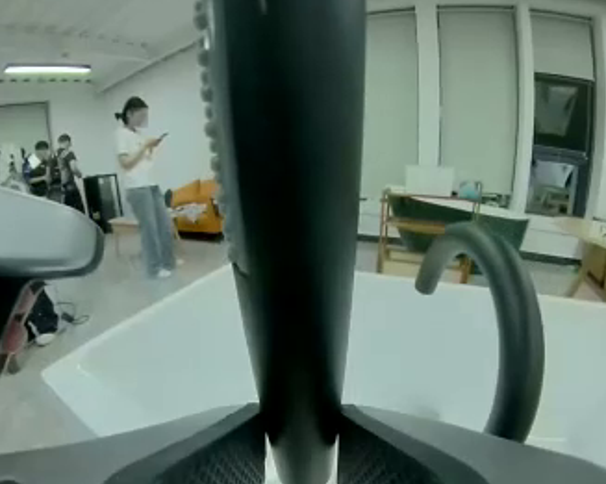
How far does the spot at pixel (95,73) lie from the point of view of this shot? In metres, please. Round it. Roughly 3.74 metres from the viewpoint.
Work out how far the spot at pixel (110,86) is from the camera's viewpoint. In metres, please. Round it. Roughly 4.03 metres.
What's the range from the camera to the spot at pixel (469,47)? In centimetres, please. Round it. Approximately 220 centimetres.
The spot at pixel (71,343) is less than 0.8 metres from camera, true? no
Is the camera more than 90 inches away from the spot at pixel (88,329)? no
